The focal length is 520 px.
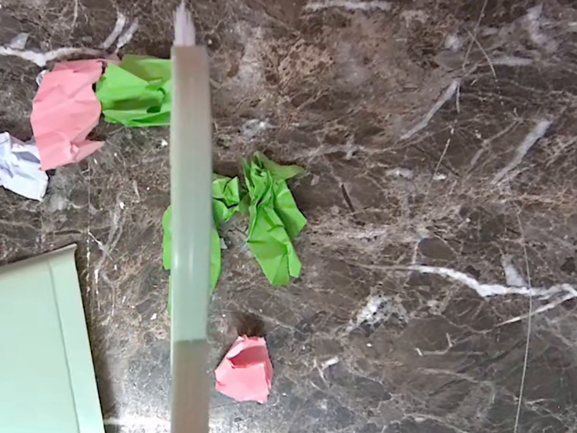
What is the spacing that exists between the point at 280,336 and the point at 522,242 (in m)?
0.147

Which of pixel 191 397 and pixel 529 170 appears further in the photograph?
pixel 529 170

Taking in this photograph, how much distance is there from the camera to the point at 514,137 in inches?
13.10

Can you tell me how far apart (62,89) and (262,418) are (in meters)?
0.223

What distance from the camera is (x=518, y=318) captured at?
33.5 cm

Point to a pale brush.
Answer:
[189,200]

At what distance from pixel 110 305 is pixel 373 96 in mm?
199

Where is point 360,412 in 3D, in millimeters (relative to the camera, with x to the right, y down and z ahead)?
(41, 114, 330)

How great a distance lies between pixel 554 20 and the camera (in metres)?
0.333

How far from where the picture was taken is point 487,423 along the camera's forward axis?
33.5 cm

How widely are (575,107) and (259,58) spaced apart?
6.93 inches

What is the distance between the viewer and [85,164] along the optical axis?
31.6 centimetres

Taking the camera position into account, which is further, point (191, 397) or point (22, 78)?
point (22, 78)

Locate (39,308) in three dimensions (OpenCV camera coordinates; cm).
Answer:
(-16.2, 5.6, 31.2)

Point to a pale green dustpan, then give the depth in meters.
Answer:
(8, 361), 0.310 meters

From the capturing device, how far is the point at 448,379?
1.092ft

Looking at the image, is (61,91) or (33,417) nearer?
(61,91)

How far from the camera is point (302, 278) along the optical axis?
0.326 m

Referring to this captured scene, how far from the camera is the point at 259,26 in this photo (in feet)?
1.056
